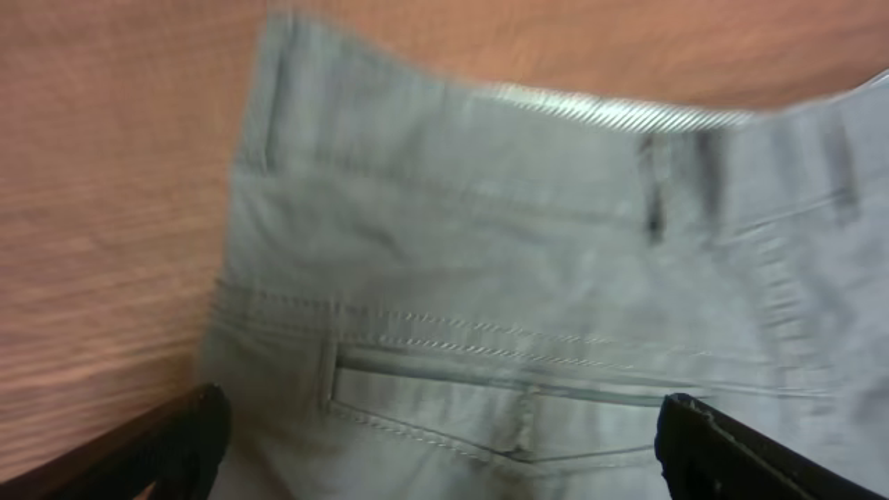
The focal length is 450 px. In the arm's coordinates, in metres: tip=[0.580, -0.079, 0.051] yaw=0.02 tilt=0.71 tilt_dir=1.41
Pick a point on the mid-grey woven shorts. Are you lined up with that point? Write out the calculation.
Mid-grey woven shorts: pixel (525, 257)
Going straight down, the gripper lands at: (415, 392)
Offset right in the image ≈ 0.039 m
Offset up in the image ≈ 0.048 m
Image right, in the arm's axes = (cos(yaw), sin(yaw)) = (cos(0.02), sin(0.02)) = (1.000, 0.020)
Image up, in the arm's axes = (-sin(yaw), cos(yaw)) = (-0.020, 1.000)
Move = offset right × image right + offset up × image up = 0.039 × (1.000, 0.020) + 0.048 × (-0.020, 1.000) = (0.038, 0.049) m
New position = tip + move = (0.580, -0.079) + (0.038, 0.049) = (0.618, -0.030) m
Length of the move = √(0.038² + 0.049²) = 0.062 m
Lined up (within 0.02 m)? 0.062 ≥ 0.02, so no
